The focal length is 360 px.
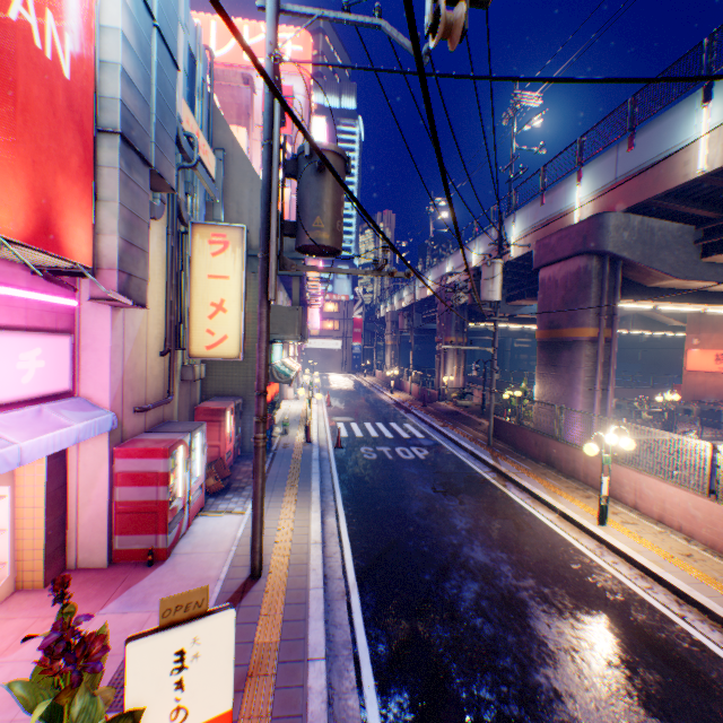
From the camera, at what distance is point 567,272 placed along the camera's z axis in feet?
48.1

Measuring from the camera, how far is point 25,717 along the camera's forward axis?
12.3 ft

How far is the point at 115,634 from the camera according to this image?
16.0 ft

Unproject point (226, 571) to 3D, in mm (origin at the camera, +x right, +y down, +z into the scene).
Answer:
(-2357, 3659, 6312)

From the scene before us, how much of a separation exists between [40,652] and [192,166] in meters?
8.98

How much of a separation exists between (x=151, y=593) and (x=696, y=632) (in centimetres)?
851

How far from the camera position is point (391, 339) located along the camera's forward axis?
49375mm

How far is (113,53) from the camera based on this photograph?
532 centimetres

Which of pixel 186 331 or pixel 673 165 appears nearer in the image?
pixel 186 331

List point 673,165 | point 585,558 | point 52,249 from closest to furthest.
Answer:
point 52,249 → point 585,558 → point 673,165

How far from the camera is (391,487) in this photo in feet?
36.1

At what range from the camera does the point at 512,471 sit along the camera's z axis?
1228 cm

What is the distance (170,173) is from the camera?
23.6ft

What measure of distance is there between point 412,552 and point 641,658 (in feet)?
12.3

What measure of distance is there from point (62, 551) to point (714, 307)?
23424mm

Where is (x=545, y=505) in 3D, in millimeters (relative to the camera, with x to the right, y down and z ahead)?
(5094, 3997, 10031)

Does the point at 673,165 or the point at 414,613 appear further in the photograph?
the point at 673,165

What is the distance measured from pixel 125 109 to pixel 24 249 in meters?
2.96

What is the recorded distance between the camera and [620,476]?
32.6 ft

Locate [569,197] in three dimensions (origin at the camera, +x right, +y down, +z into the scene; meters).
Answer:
(9.06, -7.15, 15.72)

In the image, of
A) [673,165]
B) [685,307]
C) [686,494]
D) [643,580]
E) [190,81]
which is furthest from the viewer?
[685,307]

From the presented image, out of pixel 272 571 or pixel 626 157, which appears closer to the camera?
pixel 272 571

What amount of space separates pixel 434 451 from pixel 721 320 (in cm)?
2431
